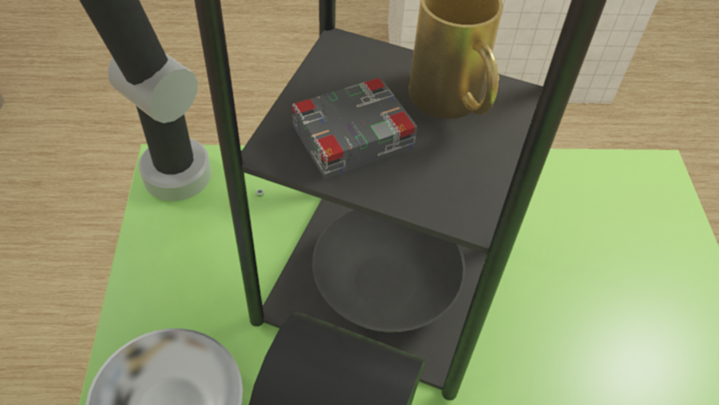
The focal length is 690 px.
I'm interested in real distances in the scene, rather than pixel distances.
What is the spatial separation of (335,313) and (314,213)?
0.152m

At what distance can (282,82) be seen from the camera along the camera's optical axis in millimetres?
2233

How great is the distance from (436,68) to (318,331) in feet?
0.852

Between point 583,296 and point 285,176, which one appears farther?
point 583,296

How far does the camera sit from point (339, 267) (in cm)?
84.0

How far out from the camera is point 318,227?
2.922 ft

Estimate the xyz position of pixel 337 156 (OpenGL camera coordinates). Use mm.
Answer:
(-18, 38, -572)

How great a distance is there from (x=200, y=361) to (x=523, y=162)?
0.467 meters

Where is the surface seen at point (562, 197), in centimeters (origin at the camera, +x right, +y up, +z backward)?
(28.0, 0.7, -94.9)

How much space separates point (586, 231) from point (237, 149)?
0.534m

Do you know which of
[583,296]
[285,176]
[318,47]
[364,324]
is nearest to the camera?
[285,176]

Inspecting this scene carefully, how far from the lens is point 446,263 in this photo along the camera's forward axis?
0.835 meters

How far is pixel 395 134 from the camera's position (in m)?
0.586

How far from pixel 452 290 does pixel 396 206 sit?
263 mm

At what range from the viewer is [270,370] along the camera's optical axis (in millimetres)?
446

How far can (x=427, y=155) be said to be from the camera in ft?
1.999

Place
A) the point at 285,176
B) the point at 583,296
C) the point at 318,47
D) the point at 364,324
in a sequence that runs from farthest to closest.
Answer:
the point at 583,296
the point at 364,324
the point at 318,47
the point at 285,176

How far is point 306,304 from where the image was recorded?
0.819 m

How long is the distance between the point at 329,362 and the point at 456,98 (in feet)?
0.927

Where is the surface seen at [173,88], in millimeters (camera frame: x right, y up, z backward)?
(-212, 130, -786)

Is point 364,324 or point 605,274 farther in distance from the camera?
point 605,274

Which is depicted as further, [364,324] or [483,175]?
[364,324]

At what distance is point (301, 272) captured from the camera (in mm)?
846
